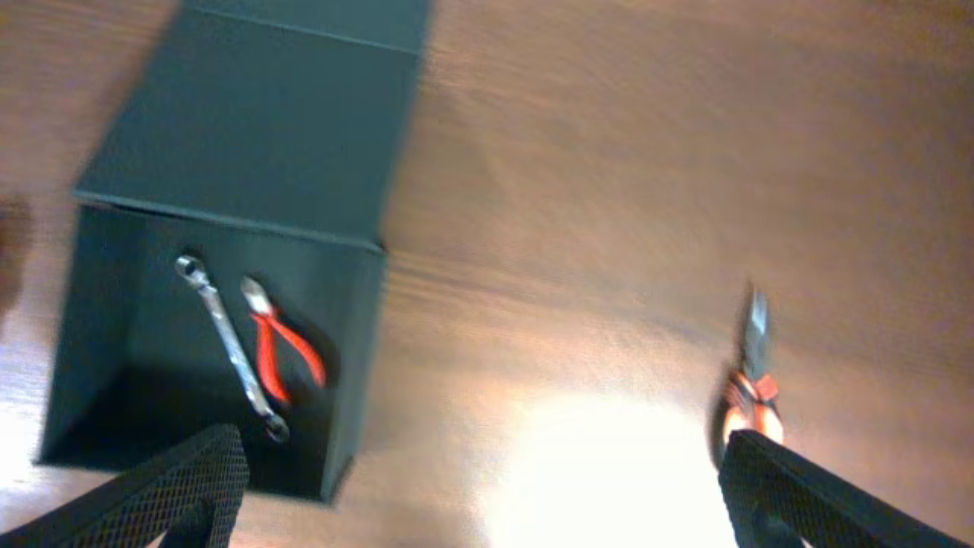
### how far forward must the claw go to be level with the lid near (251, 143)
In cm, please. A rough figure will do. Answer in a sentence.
Along where the gripper points, the separation between its tips and the lid near (251, 143) is 29cm.

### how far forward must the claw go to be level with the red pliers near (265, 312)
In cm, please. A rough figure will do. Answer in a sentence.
Along where the gripper points, the separation between its tips and the red pliers near (265, 312) is 28cm.

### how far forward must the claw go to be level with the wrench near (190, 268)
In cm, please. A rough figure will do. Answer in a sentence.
Along where the gripper points, the separation between its tips and the wrench near (190, 268) is 29cm.

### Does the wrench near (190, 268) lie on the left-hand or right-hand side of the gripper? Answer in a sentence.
Horizontally, the wrench near (190, 268) is offset from the gripper to the left.

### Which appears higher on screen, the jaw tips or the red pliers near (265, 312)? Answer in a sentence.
The red pliers near (265, 312) is higher in the image.

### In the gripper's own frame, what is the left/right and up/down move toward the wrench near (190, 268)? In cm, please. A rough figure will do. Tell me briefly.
It's 24cm left and 9cm down.

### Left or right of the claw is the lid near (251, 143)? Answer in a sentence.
For alignment with the lid near (251, 143), the direction of travel is left.

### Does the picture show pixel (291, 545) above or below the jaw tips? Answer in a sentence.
Pixel (291, 545) appears below the jaw tips in the picture.

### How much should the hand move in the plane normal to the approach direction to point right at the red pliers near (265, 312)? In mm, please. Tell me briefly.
The gripper should go 180mm left and 127mm down.

